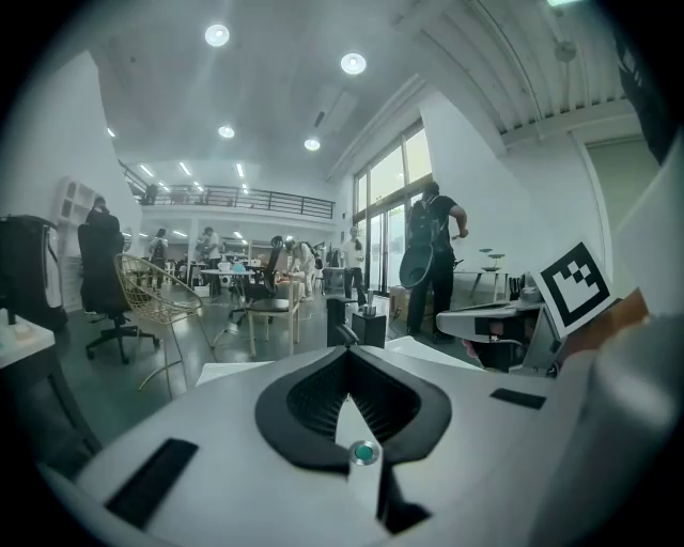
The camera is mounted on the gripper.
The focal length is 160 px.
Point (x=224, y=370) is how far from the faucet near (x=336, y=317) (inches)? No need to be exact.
Roughly 11 in
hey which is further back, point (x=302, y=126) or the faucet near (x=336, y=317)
Point (x=302, y=126)
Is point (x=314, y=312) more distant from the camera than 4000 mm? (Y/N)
N
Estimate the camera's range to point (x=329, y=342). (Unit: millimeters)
Roughly 352 mm
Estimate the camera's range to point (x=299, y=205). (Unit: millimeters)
Roughly 5706 mm
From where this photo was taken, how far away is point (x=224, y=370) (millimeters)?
Roughly 275 mm
